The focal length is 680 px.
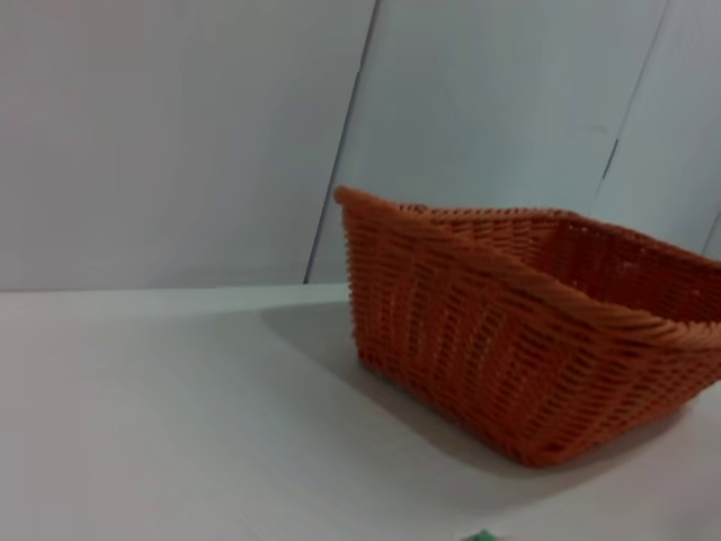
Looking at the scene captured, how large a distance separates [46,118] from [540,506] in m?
0.37

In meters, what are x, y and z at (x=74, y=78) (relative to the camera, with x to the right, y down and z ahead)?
(-0.173, -0.122, 0.431)

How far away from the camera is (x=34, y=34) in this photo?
40.7cm

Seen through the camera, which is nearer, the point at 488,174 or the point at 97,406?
the point at 97,406

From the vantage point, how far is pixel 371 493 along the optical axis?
0.35 meters

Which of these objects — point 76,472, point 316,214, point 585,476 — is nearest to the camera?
point 76,472

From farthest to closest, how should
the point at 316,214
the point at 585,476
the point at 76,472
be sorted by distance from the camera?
1. the point at 316,214
2. the point at 585,476
3. the point at 76,472

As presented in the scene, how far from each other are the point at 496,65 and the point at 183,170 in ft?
1.04

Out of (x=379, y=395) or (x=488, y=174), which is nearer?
(x=379, y=395)

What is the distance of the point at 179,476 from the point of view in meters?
0.33

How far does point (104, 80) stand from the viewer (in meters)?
0.44

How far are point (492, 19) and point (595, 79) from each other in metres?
0.19

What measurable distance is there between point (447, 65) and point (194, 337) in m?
0.33

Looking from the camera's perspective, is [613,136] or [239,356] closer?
[239,356]

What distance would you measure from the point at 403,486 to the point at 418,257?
0.13m

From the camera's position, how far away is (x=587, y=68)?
73.2cm

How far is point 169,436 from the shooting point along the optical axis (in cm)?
35.4

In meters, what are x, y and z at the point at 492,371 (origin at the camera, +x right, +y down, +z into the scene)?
(0.081, 0.057, 0.401)

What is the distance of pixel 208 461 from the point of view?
34.3 centimetres

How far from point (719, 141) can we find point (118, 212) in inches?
34.58

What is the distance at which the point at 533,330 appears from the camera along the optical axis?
0.37 m

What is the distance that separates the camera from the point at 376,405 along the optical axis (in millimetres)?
448

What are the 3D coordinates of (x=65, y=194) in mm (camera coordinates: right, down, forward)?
(-190, -52, 459)
